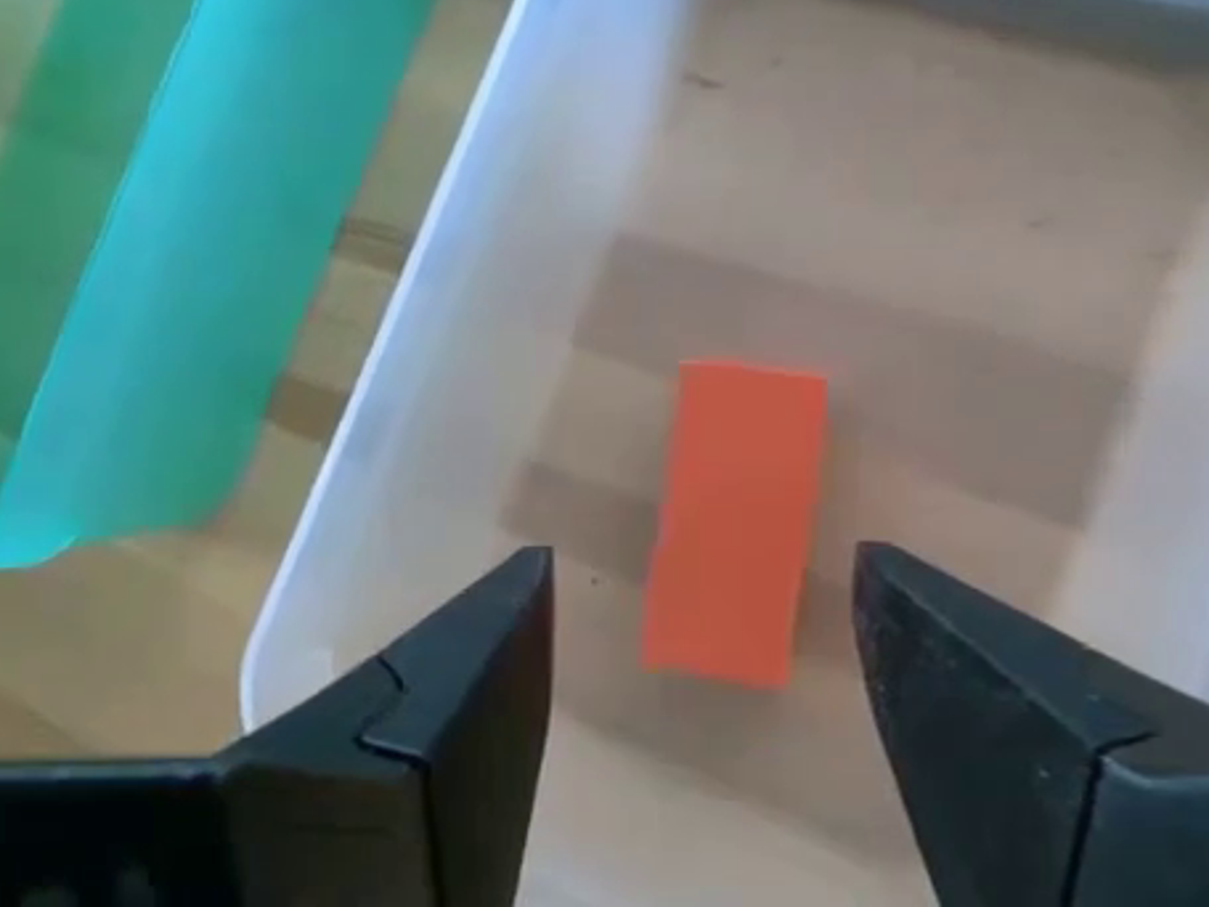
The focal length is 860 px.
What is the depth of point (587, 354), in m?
0.196
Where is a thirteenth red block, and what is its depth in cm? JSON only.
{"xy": [735, 515], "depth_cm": 16.9}
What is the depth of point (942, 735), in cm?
8.1
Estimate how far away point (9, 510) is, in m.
0.148
